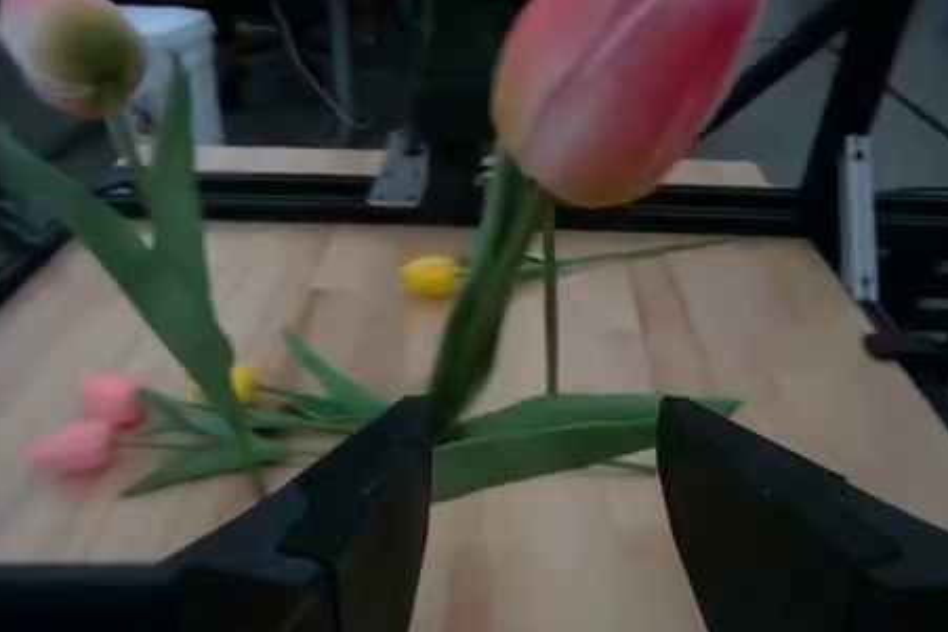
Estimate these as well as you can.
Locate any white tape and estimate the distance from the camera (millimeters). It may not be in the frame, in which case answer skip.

skip

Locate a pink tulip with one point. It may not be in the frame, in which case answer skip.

(625, 57)

